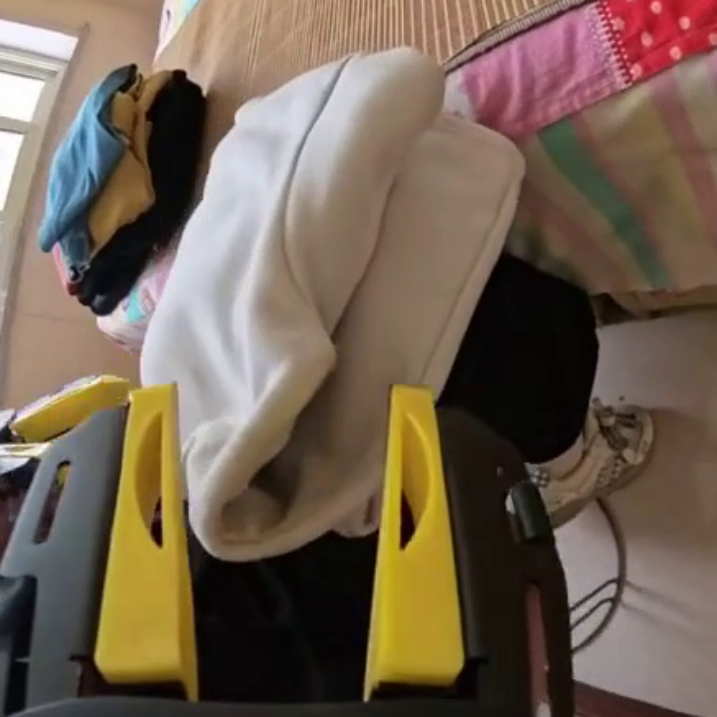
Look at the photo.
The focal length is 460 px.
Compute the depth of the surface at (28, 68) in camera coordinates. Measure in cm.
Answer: 156 centimetres
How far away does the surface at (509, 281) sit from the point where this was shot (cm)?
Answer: 49 centimetres
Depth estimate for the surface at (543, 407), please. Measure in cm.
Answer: 52 centimetres
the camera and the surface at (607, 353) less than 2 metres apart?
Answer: yes
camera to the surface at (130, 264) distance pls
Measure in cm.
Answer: 87 centimetres
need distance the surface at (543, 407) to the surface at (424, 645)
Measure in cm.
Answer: 50 centimetres
